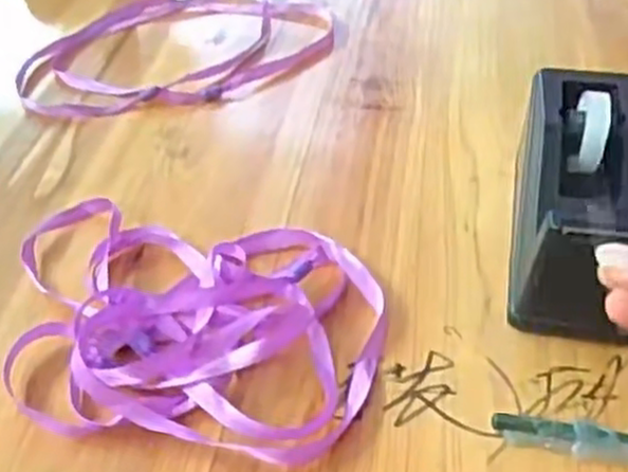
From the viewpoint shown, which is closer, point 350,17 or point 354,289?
point 354,289

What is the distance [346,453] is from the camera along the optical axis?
351 mm

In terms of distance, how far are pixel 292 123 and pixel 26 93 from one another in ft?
0.670

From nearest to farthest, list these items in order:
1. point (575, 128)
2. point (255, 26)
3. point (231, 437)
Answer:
point (231, 437) → point (575, 128) → point (255, 26)

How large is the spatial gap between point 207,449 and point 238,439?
14mm

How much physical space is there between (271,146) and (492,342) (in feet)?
0.703

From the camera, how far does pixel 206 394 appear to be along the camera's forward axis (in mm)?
365

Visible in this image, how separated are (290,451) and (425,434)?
62 millimetres

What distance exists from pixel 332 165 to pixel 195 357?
185mm

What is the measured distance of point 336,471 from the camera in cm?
34.4

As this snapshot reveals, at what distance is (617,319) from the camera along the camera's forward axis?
0.332m

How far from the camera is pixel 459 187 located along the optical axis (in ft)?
1.616

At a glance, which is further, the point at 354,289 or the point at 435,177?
the point at 435,177

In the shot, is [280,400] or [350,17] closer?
[280,400]

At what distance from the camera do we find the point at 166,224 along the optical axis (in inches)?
18.52

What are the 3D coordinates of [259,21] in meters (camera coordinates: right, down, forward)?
(-0.046, -0.179, 0.667)

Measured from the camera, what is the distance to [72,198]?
0.494 metres

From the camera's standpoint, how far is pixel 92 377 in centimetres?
36.0

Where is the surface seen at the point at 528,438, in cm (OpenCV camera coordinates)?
(9.4, 8.9, 35.0)

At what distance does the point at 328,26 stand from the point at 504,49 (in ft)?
0.471

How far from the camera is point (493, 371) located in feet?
1.258

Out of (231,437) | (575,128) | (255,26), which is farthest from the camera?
(255,26)

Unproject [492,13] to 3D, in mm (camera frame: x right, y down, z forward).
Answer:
(147, -184, 670)
